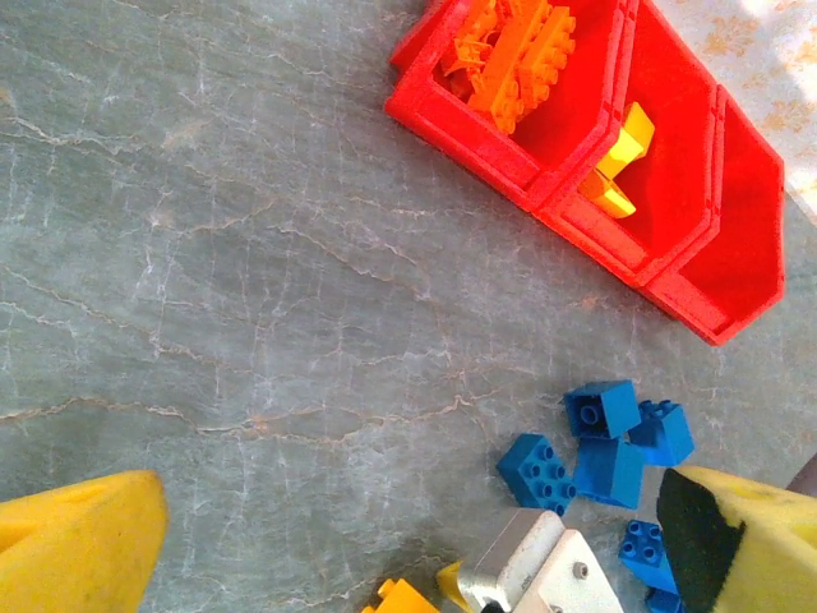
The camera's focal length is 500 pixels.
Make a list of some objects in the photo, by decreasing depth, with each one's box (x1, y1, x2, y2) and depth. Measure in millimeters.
yellow toy brick: [596, 102, 655, 180], 407 mm
blue toy brick: [629, 400, 694, 467], 372 mm
red plastic bin: [386, 0, 784, 344], 363 mm
blue toy brick: [619, 520, 678, 595], 356 mm
yellow toy brick: [580, 169, 636, 218], 356 mm
blue toy brick: [564, 381, 641, 439], 342 mm
blue toy brick: [573, 438, 645, 510], 336 mm
orange toy brick: [518, 6, 576, 111], 314 mm
orange toy brick: [468, 0, 551, 134], 311 mm
blue toy brick: [497, 434, 577, 516], 302 mm

